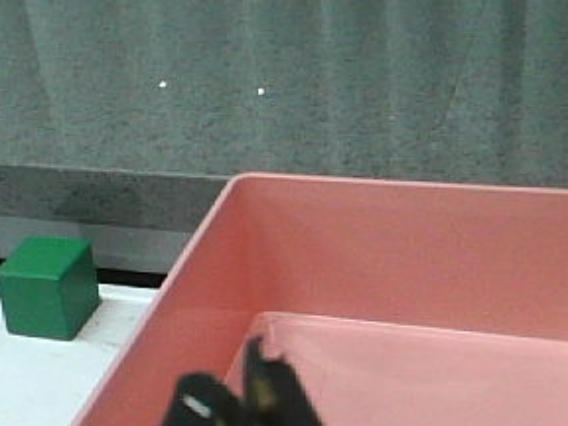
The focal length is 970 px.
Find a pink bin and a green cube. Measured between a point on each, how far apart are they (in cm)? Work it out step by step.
Pink bin: pixel (466, 328), depth: about 60.6 cm
Green cube: pixel (50, 290), depth: about 62.6 cm
Gap across the image: about 26.4 cm
Depth gap = 62.6 - 60.6 = 2.0 cm
Straight-line distance = sqrt(gap across the image^2 + depth gap^2) = sqrt(26.4^2 + 2.0^2) = 26.5 cm
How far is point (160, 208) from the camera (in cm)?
65.5
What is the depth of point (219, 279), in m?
0.57
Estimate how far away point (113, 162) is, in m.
0.67
